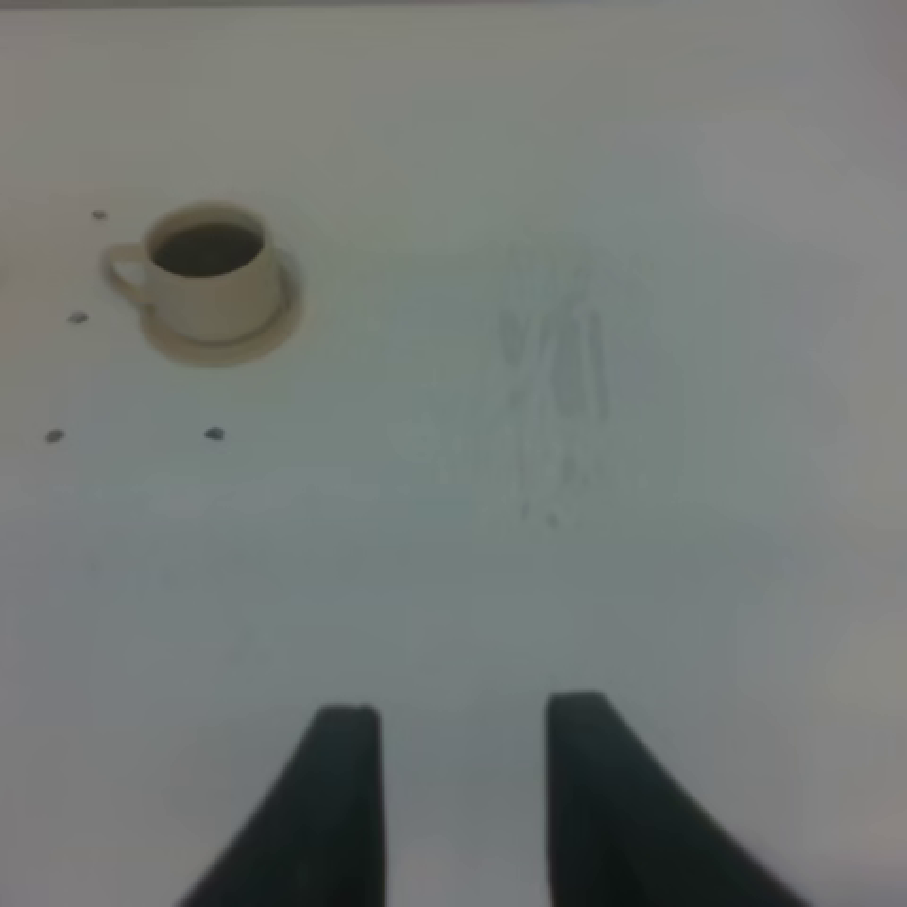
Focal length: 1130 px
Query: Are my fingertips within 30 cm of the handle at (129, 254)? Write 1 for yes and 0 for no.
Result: 0
